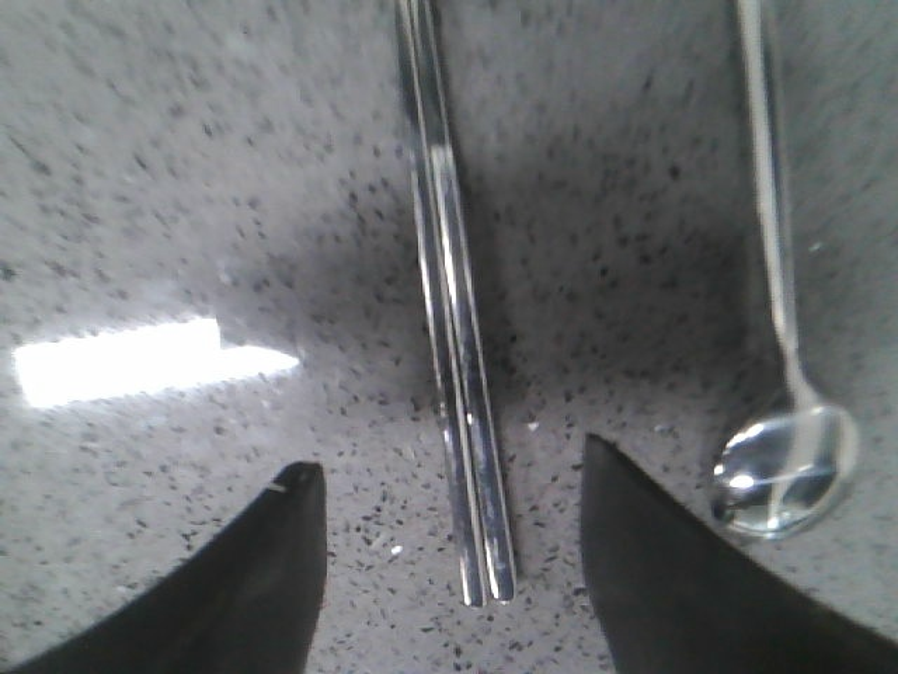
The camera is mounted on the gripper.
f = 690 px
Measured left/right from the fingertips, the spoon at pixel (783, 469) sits 8.3cm to the right.
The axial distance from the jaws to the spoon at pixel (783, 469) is 5.5cm.
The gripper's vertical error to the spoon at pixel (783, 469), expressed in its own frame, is 2.7cm down.
